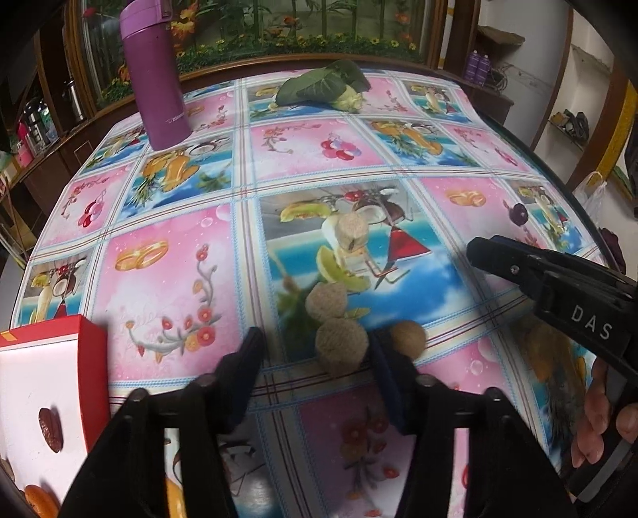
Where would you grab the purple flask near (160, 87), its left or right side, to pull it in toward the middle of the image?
right
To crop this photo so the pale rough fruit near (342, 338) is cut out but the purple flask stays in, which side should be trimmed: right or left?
right
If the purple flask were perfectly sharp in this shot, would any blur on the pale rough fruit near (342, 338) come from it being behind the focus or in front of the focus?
in front of the focus
